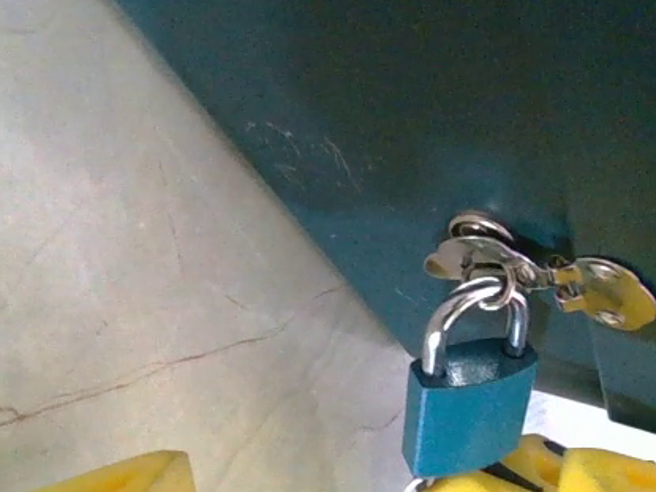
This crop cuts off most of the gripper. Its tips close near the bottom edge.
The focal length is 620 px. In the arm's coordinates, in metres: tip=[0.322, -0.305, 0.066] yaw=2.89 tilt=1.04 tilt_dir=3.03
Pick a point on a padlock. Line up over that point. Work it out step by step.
Padlock: at (467, 412)
Going straight down, the gripper lands at: (165, 399)
Error right in the picture ~ 0.024 m
Error up in the picture ~ 0.000 m
Picture right, in the arm's axes = (cos(yaw), sin(yaw)) = (cos(2.89), sin(2.89)) = (-0.969, 0.249)
Picture up, in the arm's axes = (-sin(yaw), cos(yaw)) = (-0.249, -0.969)
Move = error right * picture right + error up * picture up = 0.024 * (-0.969, 0.249) + 0.000 * (-0.249, -0.969) = (-0.023, 0.006) m
New position = tip + move = (0.322, -0.305) + (-0.023, 0.006) = (0.299, -0.299) m
Distance to move = sqrt((-0.023)**2 + 0.006**2) = 0.024 m
Lined up before moving (within 0.02 m)? 0.024 >= 0.02, so no
